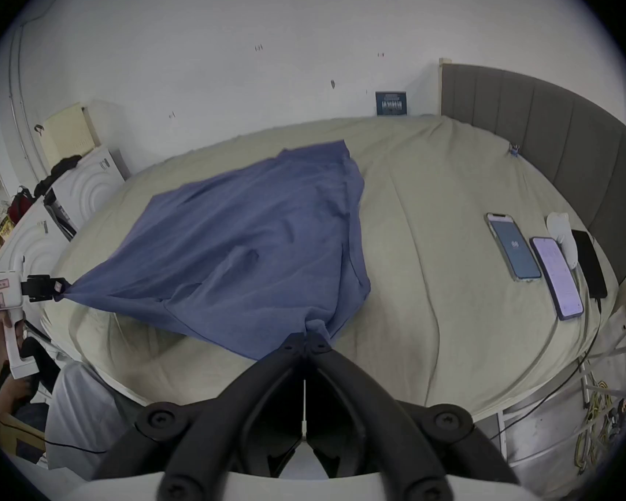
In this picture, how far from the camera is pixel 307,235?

Looks like 28.4 centimeters.

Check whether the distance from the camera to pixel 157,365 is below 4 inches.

no

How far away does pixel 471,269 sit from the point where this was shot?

It's roughly 23.2 centimeters from the lens.

